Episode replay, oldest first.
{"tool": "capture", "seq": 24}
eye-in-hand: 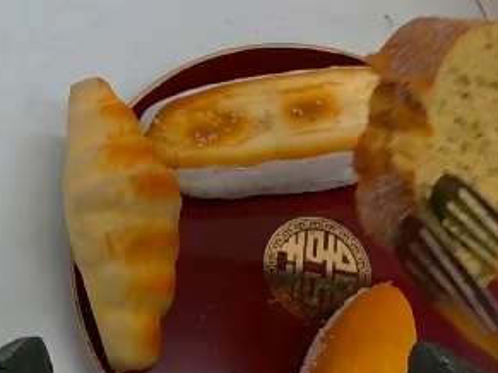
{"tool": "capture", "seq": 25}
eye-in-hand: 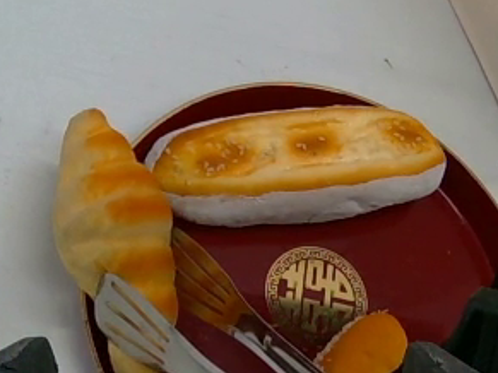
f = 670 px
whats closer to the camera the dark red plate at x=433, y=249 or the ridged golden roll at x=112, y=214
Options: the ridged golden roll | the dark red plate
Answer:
the ridged golden roll
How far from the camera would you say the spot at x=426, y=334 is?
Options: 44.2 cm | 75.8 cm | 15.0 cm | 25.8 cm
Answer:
44.2 cm
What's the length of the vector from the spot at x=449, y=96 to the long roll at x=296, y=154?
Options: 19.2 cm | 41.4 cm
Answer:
19.2 cm
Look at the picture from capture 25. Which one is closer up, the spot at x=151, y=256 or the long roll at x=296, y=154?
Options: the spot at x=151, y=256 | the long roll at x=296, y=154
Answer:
the spot at x=151, y=256
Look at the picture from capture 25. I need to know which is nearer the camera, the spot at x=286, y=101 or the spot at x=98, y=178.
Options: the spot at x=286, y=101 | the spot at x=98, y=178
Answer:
the spot at x=98, y=178
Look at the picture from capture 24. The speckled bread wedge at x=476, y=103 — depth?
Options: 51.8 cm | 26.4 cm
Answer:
26.4 cm
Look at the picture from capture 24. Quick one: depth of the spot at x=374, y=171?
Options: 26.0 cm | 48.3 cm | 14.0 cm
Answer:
26.0 cm
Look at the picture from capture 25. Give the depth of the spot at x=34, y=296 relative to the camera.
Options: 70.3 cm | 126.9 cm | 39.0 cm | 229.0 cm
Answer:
39.0 cm
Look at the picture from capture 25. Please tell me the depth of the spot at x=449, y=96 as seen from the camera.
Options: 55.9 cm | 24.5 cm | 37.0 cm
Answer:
55.9 cm
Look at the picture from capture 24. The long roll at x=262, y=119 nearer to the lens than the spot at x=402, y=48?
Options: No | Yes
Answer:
No
